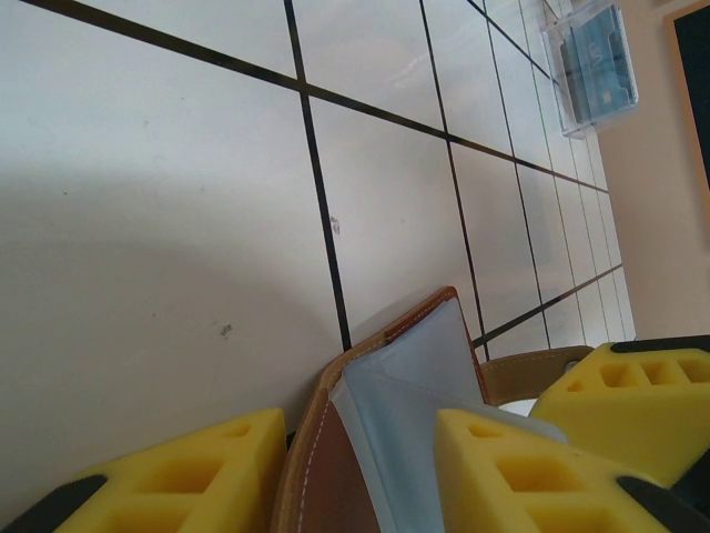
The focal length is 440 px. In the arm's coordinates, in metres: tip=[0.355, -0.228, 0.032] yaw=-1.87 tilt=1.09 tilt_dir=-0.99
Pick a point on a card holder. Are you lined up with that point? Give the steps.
Card holder: pixel (411, 366)
Going straight down, the gripper lands at: (301, 426)
Error right in the image ≈ 0.048 m
Error up in the image ≈ 0.016 m
Image right, in the arm's axes = (cos(yaw), sin(yaw)) = (cos(-1.87), sin(-1.87)) = (-0.295, -0.956)
Image up, in the arm's axes = (-sin(yaw), cos(yaw)) = (0.956, -0.295)
Move = error right · image right + error up · image up = 0.048 · (-0.295, -0.956) + 0.016 · (0.956, -0.295) = (0.001, -0.051) m
New position = tip + move = (0.355, -0.228) + (0.001, -0.051) = (0.356, -0.279) m
Distance to move = √(0.001² + (-0.051)²) = 0.051 m
Lined up (within 0.02 m)? 0.051 ≥ 0.02, so no
